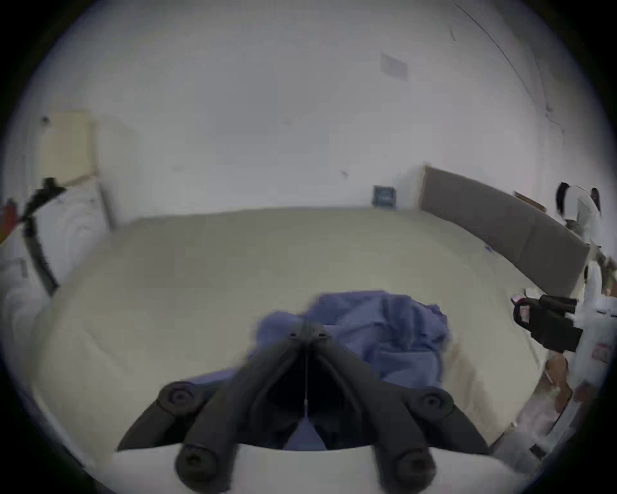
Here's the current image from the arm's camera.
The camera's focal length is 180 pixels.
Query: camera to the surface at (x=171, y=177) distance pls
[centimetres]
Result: Roughly 78.8 centimetres
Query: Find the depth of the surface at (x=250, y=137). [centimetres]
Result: Roughly 78.8 centimetres
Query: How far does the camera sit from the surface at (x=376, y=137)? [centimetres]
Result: Roughly 87.4 centimetres
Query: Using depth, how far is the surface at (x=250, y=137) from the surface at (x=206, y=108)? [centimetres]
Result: Roughly 31.6 centimetres
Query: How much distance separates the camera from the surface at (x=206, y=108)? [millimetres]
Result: Roughly 668 millimetres
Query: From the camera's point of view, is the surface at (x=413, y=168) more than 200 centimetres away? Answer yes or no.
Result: No
